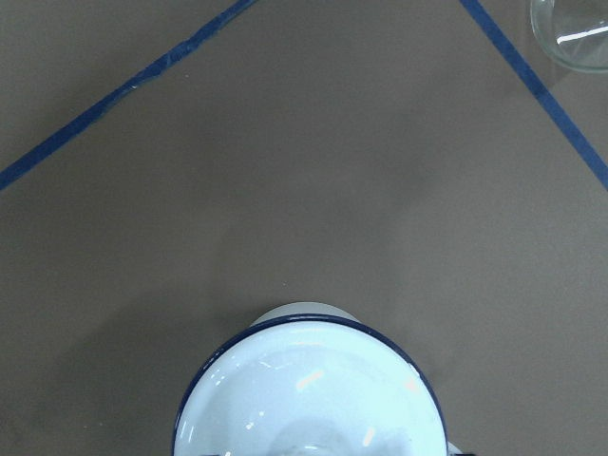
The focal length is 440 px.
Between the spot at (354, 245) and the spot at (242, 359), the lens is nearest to the spot at (242, 359).
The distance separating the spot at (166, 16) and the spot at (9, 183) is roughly 15 cm.
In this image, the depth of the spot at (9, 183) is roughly 28 cm.
